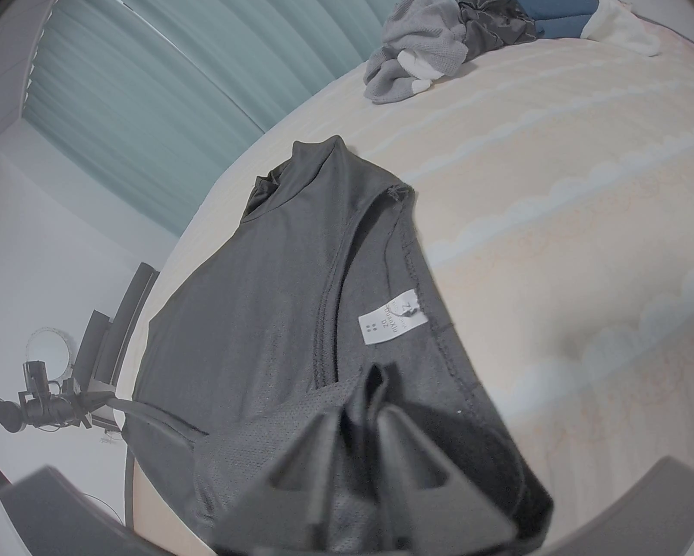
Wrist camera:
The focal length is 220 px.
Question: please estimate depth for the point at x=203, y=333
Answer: 8.9 in

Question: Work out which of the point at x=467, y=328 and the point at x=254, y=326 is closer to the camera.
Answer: the point at x=467, y=328

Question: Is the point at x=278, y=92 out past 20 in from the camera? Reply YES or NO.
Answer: YES

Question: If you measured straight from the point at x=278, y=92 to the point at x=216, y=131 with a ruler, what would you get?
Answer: 23.1 in

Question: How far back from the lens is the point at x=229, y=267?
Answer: 10.5 in

